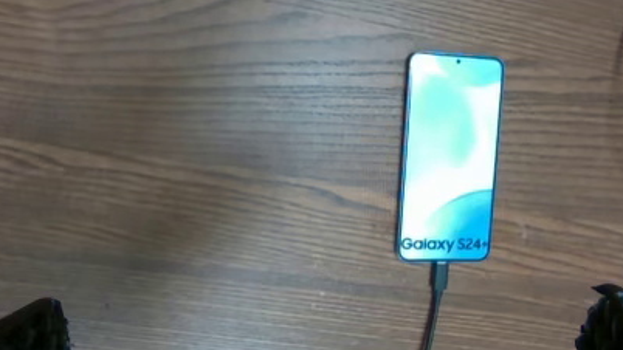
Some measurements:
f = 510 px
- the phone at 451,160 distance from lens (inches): 15
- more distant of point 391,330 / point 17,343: point 391,330
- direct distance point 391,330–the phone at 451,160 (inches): 6
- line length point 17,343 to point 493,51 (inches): 15
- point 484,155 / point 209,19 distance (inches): 9
